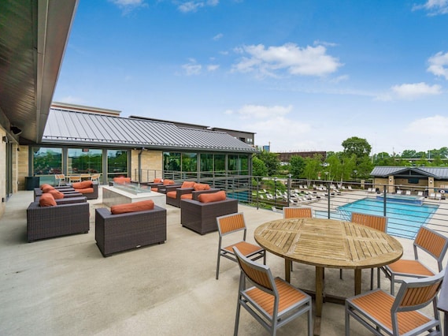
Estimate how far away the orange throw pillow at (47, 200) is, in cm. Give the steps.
Edges: (39, 203), (56, 203)
Actual span ≈ 33.3 cm
Span in pixels = 56 - 39 = 17 px
Focal length ≈ 220 px
Depth = focal length · actual span / span in pixels = 220 · 33.3 / 17 = 430.9 cm
